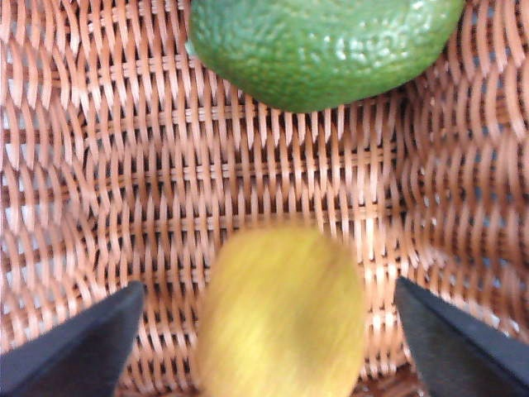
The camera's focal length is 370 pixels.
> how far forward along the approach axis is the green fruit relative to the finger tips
About 1.0 cm.
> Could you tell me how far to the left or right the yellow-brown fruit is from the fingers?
0.2 cm to the right.
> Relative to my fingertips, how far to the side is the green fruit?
1.4 cm to the right.
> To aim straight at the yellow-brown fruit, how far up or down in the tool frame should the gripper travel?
0.2 cm down.
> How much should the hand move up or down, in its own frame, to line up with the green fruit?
7.3 cm up.
